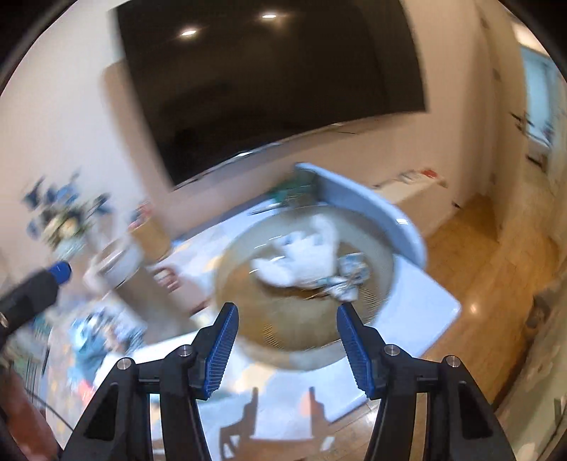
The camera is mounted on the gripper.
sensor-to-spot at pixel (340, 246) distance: 35.8 centimeters.
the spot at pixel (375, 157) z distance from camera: 75.9 centimeters.
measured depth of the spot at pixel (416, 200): 104.0 centimeters.
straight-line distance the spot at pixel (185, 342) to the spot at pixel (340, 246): 27.8 centimeters.
